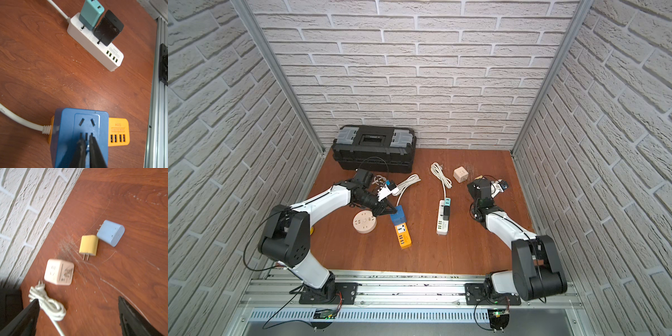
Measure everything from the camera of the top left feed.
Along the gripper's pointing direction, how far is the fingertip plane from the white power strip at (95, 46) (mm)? 174 millimeters.
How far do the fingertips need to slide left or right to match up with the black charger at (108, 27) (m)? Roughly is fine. Right: 0.04 meters.
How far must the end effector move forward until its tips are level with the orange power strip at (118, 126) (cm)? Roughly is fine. 7 centimeters.
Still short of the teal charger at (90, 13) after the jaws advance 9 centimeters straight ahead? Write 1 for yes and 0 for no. 1
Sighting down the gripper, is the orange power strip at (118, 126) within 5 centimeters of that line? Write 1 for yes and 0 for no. 0
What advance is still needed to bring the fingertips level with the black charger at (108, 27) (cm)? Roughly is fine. 17 centimeters.
